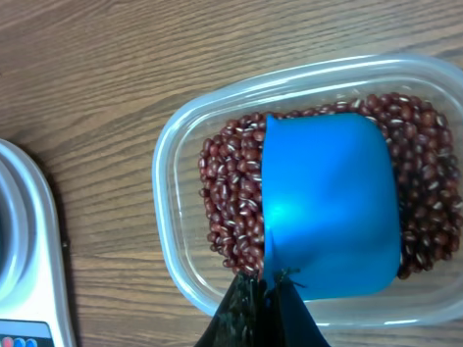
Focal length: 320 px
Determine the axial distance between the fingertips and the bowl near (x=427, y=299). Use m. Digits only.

0.031

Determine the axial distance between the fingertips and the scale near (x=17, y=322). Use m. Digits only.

0.122

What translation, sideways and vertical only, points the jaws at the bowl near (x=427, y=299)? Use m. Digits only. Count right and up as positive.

(0.068, -0.035)

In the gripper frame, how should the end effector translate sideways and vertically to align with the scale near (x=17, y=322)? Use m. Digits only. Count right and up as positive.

(-0.220, -0.158)

